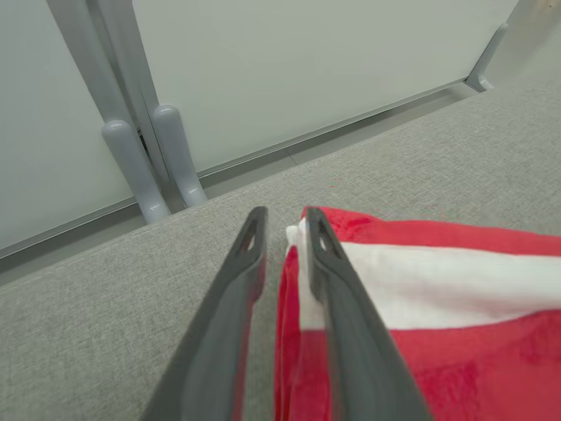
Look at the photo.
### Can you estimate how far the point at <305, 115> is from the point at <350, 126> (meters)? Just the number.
0.136

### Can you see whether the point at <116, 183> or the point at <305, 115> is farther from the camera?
point at <305, 115>

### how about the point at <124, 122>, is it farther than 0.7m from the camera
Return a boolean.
False

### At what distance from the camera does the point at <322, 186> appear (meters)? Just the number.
0.196

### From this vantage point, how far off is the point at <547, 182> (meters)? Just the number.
0.214

